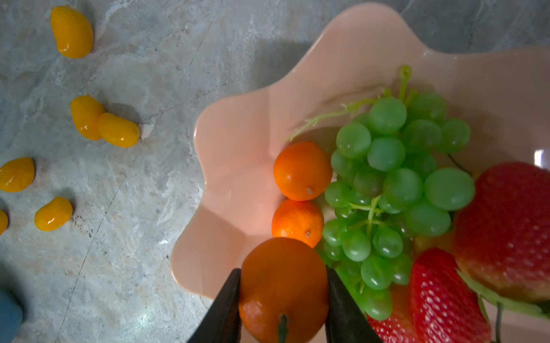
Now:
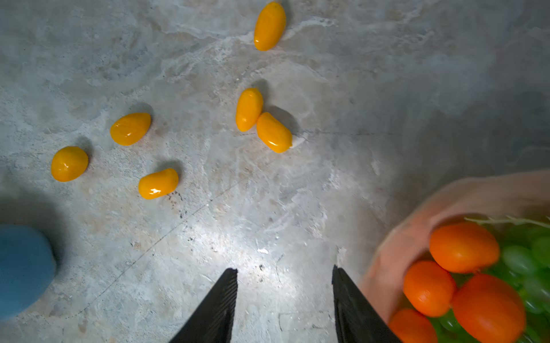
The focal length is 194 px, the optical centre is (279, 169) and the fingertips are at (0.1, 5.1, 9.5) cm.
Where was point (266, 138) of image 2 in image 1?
[110, 138]
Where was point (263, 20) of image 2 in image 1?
[54, 28]
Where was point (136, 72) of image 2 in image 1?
[7, 124]
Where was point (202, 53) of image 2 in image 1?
[45, 83]
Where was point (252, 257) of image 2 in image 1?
[157, 251]
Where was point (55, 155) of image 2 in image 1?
out of view
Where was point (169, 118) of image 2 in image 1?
[46, 153]
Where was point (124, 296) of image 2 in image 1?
[79, 319]
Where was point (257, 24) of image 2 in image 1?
[55, 35]
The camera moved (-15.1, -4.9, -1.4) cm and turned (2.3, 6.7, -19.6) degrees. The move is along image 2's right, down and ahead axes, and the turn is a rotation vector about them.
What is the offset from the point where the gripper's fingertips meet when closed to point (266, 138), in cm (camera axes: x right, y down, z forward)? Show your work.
Same point in image 1: (110, 138)
Lens distortion: small
Without the rotation = (110, 138) rotated by (-2.3, -6.7, 19.6) degrees = (90, 78)
Parallax in x = 90 - 266 = -176 px
Pixels from centre = 90 - 279 = -189 px
Depth = (focal length * move right - pixels from centre * move ahead) / parallax = (194 * (-15.1) - (-189) * (-1.4)) / (-176) = (-2929.4 - 264.6) / (-176) = -3194 / (-176) = 18.1 cm
Right of the camera ≈ -1.2 cm
Down from the camera ≈ -2.7 cm
Offset = (right, down, depth) - fingertips = (-1.2, -2.7, 18.1) - (0.1, 5.1, 9.5) = (-1.3, -7.8, 8.6) cm
If I closed now, would that point be between the fingertips? no
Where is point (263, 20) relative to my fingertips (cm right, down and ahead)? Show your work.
Same point in image 1: (54, 28)
Lens distortion: small
Without the rotation = (54, 28) rotated by (-2.3, -6.7, 19.6) degrees = (74, -56)
Parallax in x = 74 - 263 = -189 px
Pixels from centre = 74 - 279 = -205 px
Depth = (focal length * move right - pixels from centre * move ahead) / parallax = (194 * (-15.1) - (-205) * (-1.4)) / (-189) = (-2929.4 - 287) / (-189) = -3216.4 / (-189) = 17.0 cm
Right of the camera ≈ -1.4 cm
Down from the camera ≈ -12.3 cm
Offset = (right, down, depth) - fingertips = (-1.4, -12.3, 17.0) - (0.1, 5.1, 9.5) = (-1.5, -17.4, 7.5) cm
If I closed now, would that point be between the fingertips? no
